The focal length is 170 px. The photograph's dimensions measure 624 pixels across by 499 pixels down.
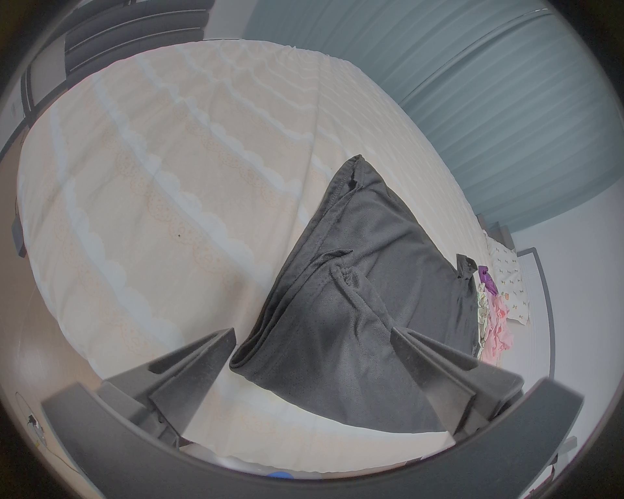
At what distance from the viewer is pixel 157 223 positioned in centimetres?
9.6

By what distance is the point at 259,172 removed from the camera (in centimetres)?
15.2

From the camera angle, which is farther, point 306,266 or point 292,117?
point 292,117

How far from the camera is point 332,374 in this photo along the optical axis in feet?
0.400

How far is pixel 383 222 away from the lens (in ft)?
0.702

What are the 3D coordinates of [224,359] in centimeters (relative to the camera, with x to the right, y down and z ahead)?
(-4.8, 6.0, 7.6)

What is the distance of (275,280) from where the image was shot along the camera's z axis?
12.8 cm

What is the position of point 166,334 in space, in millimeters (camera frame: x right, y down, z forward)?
(-95, 56, 82)

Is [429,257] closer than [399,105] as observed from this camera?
Yes

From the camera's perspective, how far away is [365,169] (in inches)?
8.69

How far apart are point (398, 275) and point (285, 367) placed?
179 mm

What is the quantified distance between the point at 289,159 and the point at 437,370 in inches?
8.25

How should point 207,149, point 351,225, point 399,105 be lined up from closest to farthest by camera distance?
1. point 207,149
2. point 351,225
3. point 399,105

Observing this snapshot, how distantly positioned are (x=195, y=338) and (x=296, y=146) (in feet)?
0.710

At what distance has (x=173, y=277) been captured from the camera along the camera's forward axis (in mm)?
94

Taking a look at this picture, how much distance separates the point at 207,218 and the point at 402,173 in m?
0.387

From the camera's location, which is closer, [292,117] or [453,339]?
[292,117]

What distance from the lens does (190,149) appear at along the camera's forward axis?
122 mm

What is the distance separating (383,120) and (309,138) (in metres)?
0.425

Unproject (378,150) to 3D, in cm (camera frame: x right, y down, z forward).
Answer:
(14.0, -20.8, 30.8)

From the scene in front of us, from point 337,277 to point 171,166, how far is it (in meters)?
0.178

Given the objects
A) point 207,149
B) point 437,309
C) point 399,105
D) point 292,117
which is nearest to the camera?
point 207,149

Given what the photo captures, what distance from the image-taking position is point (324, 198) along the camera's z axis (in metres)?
0.178
